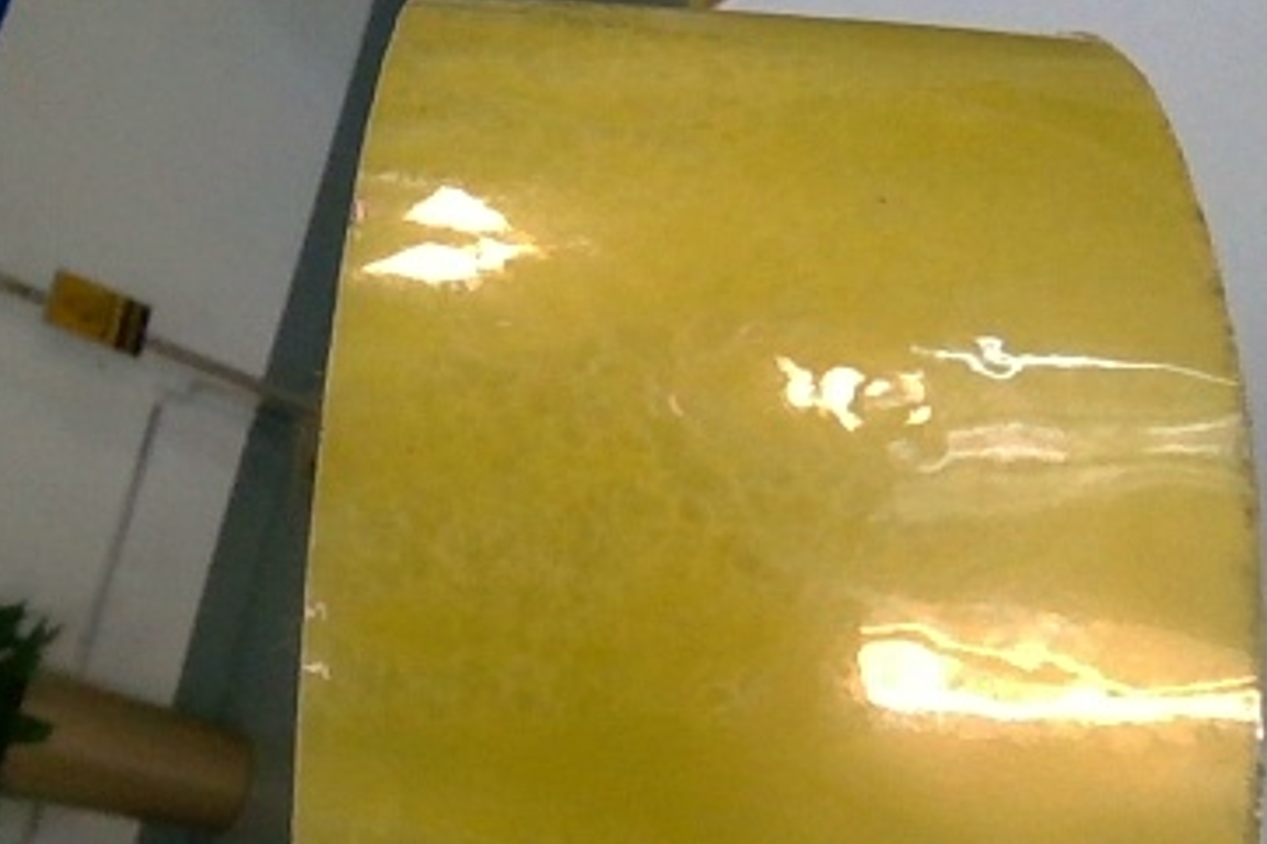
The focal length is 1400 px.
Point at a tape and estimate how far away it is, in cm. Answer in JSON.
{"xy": [771, 646], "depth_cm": 6.9}
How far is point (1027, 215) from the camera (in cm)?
7.6
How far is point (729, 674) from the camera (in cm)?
6.8
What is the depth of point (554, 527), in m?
0.069
